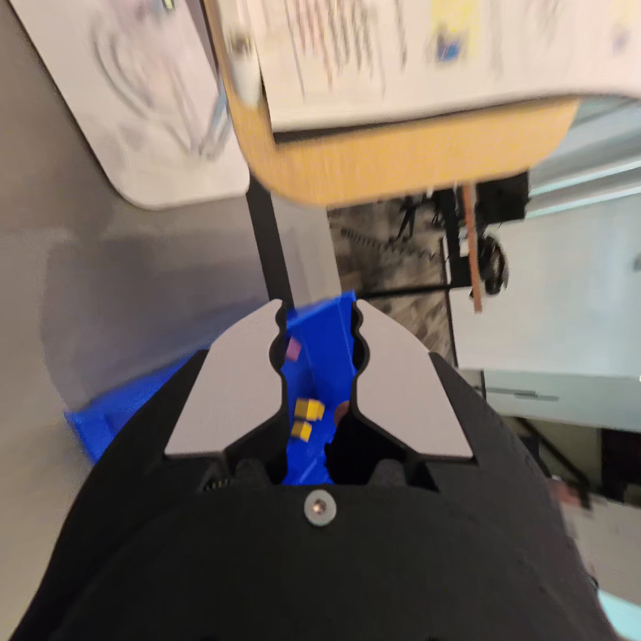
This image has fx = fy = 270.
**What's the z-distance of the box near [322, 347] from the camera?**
41.4 centimeters.

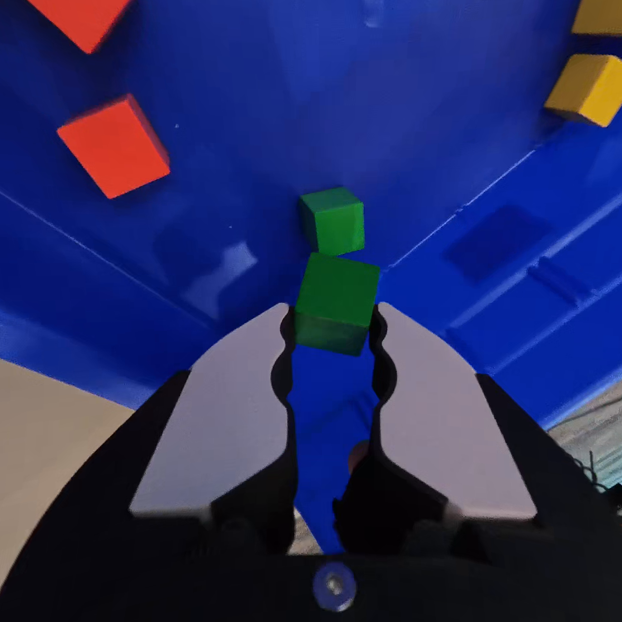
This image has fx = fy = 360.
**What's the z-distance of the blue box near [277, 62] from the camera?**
12.5 centimeters.

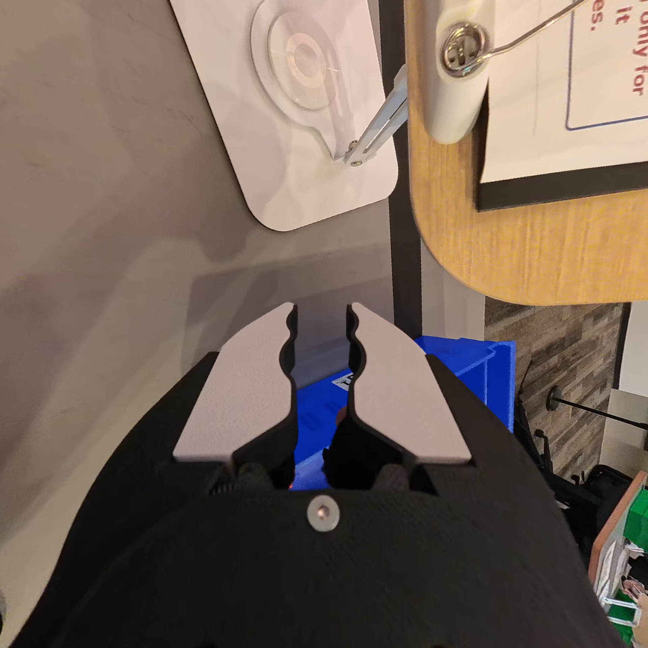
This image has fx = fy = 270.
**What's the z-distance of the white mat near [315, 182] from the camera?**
24.0 centimeters.

